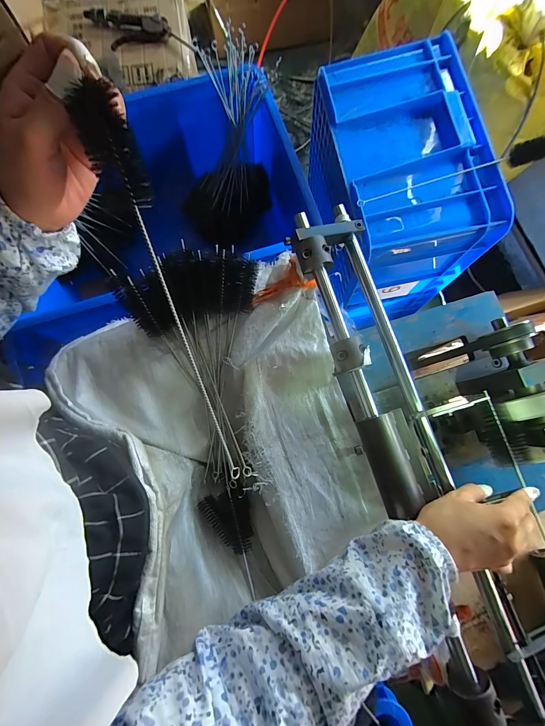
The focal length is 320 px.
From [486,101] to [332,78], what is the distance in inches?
14.30

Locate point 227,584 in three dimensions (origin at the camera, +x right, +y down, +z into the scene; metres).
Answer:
(-0.059, 0.289, 0.418)

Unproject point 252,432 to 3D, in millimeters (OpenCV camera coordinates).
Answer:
(-27, 94, 432)

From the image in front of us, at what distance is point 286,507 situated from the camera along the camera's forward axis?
0.41m

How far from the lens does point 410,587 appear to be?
0.835ft

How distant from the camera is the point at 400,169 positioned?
21.94 inches

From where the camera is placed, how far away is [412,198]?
1.780ft

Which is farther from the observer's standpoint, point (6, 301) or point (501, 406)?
point (501, 406)

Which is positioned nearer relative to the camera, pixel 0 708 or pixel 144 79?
pixel 0 708

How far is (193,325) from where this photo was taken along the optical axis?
1.487 ft

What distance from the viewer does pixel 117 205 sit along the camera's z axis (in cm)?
79.5

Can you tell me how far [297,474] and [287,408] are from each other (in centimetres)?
8.9

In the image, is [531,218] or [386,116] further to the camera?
[531,218]

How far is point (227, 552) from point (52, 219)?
1.431ft

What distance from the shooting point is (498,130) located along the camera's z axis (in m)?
0.72

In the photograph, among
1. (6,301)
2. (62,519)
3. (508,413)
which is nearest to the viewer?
(62,519)

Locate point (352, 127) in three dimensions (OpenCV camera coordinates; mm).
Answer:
(146, -432, 585)

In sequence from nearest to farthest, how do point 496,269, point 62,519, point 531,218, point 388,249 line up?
point 62,519, point 388,249, point 531,218, point 496,269

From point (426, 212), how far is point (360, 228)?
23.6cm

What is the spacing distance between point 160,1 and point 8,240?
0.86m

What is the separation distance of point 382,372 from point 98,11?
37.46 inches

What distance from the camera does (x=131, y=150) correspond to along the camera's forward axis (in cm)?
21.8

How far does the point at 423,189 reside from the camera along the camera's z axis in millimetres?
542
